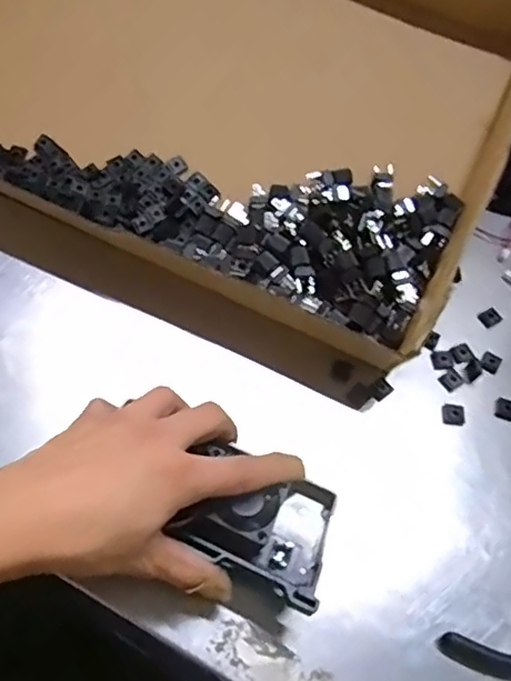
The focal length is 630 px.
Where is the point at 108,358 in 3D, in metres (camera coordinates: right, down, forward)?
(-0.103, 0.013, 0.430)

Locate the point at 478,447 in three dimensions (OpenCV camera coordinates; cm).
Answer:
(14.6, 7.1, 43.9)

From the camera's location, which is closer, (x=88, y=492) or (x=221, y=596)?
(x=88, y=492)

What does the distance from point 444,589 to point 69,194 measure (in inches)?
14.45

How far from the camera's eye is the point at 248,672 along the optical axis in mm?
343

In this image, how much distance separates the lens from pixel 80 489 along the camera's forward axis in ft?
0.93

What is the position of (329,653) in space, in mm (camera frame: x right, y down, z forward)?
(40, 174, 356)

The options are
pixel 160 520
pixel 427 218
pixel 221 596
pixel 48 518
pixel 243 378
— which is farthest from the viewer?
pixel 427 218

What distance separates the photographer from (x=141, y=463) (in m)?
0.31

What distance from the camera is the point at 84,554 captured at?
27.8 centimetres

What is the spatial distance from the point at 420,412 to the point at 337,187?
0.564 ft

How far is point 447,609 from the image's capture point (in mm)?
377

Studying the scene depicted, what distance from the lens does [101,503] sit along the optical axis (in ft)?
0.94

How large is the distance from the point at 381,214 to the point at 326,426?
150 mm

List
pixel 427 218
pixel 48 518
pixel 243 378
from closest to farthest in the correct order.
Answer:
pixel 48 518
pixel 243 378
pixel 427 218

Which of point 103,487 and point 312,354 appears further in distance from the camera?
point 312,354

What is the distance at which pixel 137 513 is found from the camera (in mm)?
293

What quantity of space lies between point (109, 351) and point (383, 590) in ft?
0.76

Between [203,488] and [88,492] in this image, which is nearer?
[88,492]

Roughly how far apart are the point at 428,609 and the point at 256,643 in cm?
10.3

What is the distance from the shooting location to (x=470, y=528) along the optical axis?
412 millimetres

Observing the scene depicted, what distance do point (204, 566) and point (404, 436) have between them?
6.81 inches

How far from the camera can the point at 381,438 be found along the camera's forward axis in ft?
1.43
